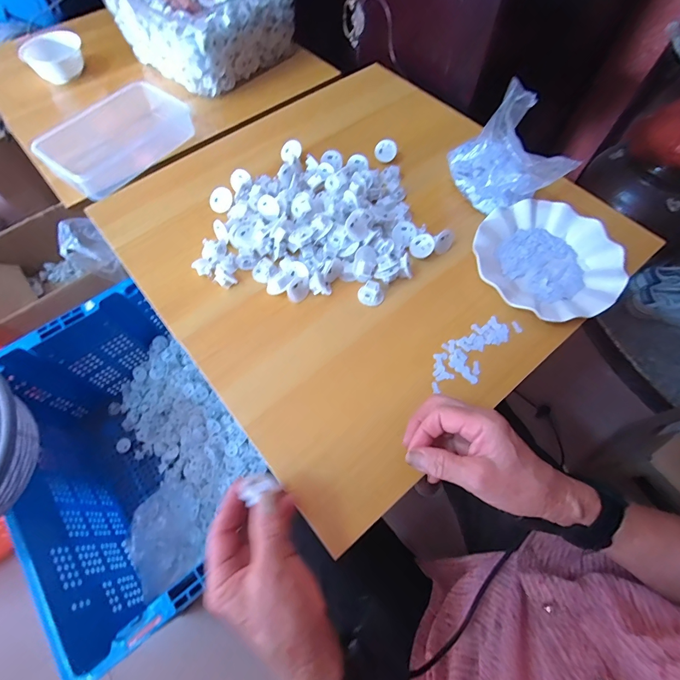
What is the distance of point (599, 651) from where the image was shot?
297mm

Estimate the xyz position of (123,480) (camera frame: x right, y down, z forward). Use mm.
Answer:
(-519, 338, 883)

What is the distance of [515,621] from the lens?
1.111 feet

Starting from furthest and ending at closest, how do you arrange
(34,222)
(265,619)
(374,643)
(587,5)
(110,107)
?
(34,222)
(587,5)
(110,107)
(374,643)
(265,619)

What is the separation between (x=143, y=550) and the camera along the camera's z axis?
26.84 inches

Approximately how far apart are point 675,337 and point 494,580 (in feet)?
3.105

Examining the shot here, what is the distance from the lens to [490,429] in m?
0.294

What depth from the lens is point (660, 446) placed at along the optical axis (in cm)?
63.6

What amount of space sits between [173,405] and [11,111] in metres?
0.689

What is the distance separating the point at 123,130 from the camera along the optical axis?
0.753 m

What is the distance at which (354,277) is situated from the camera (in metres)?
0.475

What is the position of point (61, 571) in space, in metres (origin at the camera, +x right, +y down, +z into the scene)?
(-0.444, 0.369, 0.587)

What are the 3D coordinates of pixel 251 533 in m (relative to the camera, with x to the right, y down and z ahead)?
(-0.071, 0.155, 0.295)

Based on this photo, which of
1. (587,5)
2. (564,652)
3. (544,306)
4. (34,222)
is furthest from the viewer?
(34,222)

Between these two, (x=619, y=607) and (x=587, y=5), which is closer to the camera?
(x=619, y=607)

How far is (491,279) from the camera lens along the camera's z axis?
1.534 ft

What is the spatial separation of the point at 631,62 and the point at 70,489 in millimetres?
1555

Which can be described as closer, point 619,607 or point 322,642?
point 322,642

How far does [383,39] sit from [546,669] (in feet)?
3.203

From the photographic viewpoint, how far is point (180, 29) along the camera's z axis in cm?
64.1

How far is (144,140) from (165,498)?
0.770m

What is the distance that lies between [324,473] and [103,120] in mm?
794

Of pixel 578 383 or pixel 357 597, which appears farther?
pixel 578 383
